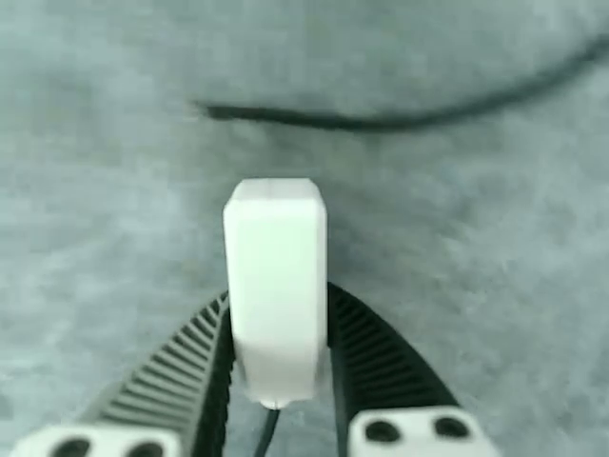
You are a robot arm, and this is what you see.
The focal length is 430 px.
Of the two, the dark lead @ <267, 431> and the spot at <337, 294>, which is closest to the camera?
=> the spot at <337, 294>
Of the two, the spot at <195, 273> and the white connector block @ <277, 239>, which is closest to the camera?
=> the white connector block @ <277, 239>
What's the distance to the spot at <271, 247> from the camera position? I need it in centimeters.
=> 9.8 cm
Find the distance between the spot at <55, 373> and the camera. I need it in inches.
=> 5.3 in
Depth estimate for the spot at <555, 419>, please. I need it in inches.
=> 5.8 in
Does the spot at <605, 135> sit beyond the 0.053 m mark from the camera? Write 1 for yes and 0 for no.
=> 1
